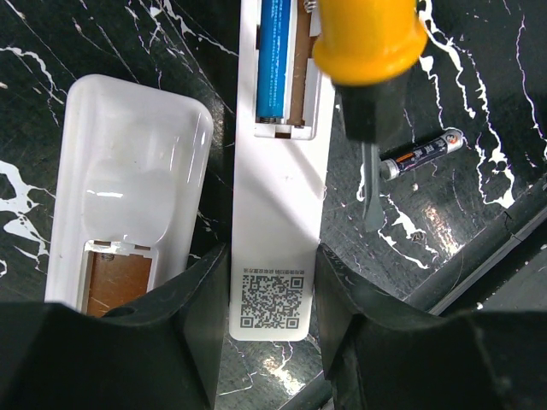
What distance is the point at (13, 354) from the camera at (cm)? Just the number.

3.1

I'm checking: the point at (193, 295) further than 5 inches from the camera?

Nope

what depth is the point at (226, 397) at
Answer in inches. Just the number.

2.9

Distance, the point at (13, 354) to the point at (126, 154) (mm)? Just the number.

92

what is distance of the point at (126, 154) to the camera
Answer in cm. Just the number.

11.3

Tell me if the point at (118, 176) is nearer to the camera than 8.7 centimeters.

Nope

